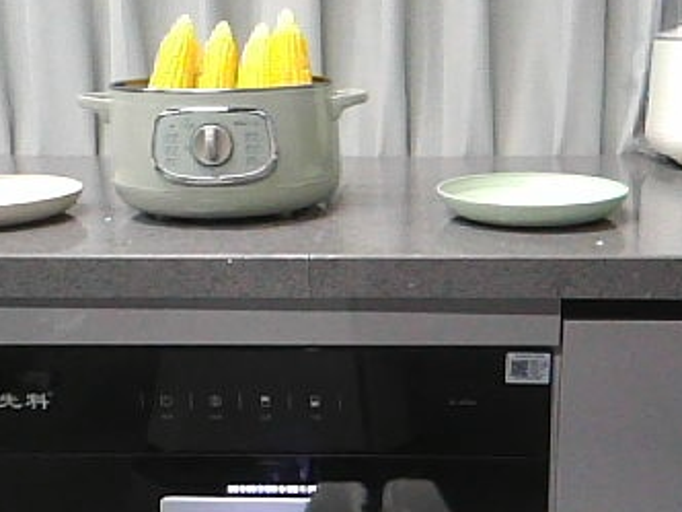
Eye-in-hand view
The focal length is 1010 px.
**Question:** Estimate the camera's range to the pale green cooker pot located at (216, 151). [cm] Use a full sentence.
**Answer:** The pale green cooker pot located at (216, 151) has a depth from the camera of 99.6cm.

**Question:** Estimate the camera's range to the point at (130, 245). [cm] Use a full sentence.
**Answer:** The point at (130, 245) has a depth from the camera of 97.4cm.

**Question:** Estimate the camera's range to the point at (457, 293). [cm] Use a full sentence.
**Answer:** The point at (457, 293) has a depth from the camera of 91.0cm.

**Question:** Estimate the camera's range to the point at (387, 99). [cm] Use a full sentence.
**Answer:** The point at (387, 99) has a depth from the camera of 151.2cm.

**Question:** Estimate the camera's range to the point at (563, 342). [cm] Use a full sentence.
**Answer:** The point at (563, 342) has a depth from the camera of 92.5cm.

